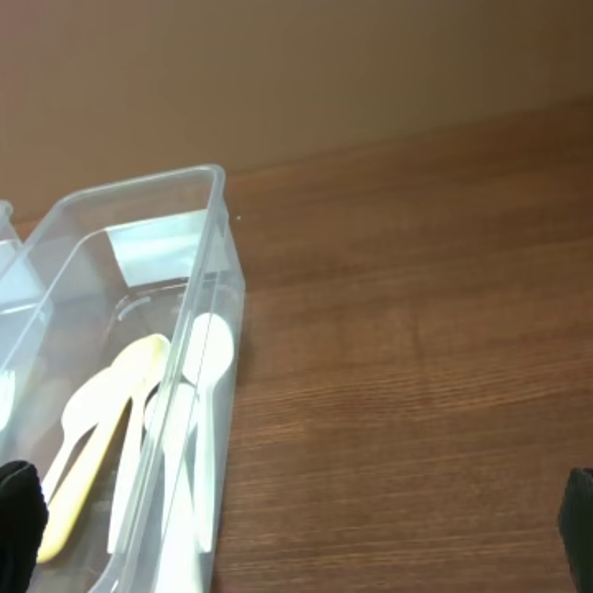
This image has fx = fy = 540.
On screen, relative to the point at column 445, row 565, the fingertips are higher.
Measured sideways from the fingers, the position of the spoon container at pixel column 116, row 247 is 6.0 in to the left.
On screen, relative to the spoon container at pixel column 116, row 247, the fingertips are lower.
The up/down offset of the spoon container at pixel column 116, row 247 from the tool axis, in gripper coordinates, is 2.9 in down.
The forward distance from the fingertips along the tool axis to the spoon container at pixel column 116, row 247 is 13.1 in.
